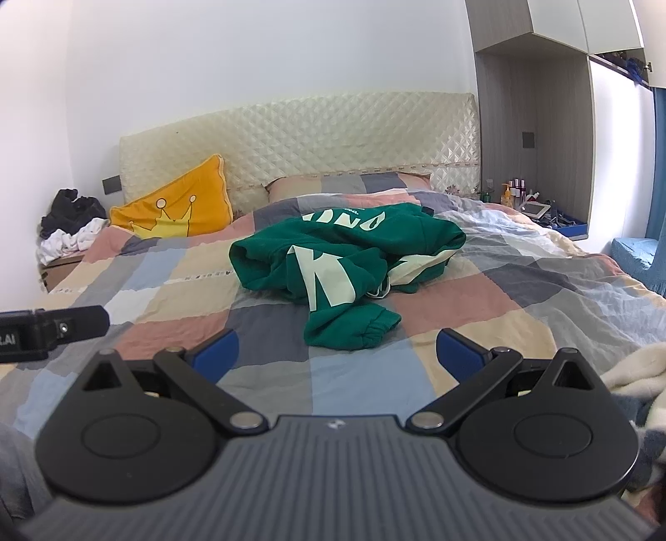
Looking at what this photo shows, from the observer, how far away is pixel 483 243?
2.626 ft

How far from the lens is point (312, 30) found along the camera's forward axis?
116.7 cm

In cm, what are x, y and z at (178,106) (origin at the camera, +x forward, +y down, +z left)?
(125.4, -75.7, 79.3)

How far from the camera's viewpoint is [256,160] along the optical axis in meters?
1.31

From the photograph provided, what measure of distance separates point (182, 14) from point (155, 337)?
156.3 centimetres

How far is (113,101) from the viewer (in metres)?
1.19

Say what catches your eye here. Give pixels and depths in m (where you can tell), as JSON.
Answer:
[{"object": "shelf", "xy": [525, 200], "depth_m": 1.408}, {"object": "white fleece", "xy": [633, 375]}]

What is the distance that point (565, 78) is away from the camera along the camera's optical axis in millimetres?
984

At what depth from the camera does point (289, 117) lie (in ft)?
4.18

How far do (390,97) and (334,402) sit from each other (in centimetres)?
131.9

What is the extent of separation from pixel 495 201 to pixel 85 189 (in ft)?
7.78

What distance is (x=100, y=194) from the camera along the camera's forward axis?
1.39 m

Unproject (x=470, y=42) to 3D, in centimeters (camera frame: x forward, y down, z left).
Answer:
(119.6, -111.8, -69.0)

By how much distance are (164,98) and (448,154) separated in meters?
1.45

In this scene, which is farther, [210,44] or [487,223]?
[210,44]

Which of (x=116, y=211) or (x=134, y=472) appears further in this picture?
(x=116, y=211)

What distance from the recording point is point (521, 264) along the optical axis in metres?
0.63

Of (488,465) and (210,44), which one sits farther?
(210,44)
